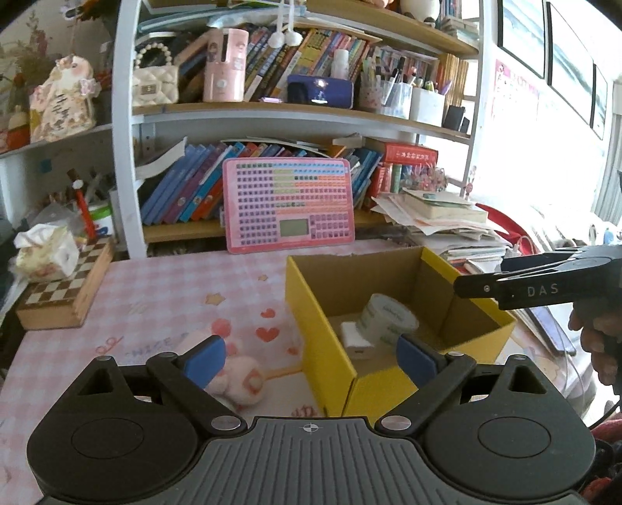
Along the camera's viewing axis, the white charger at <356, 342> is 386 mm out.
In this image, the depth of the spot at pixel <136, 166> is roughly 533 mm.
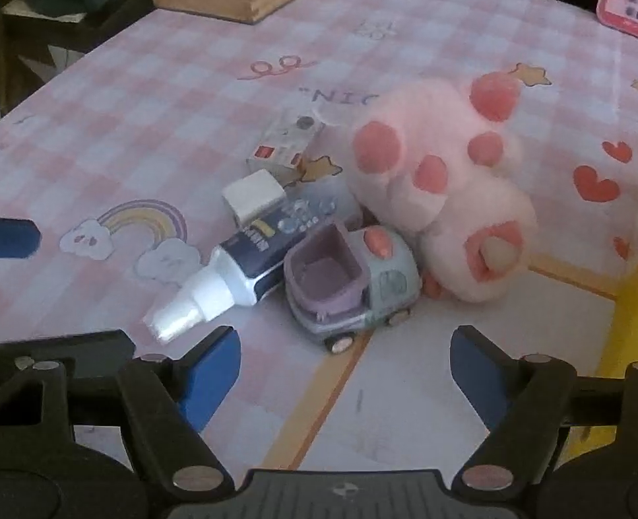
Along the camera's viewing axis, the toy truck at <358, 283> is 201 mm out.
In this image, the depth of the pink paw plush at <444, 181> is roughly 202 mm.
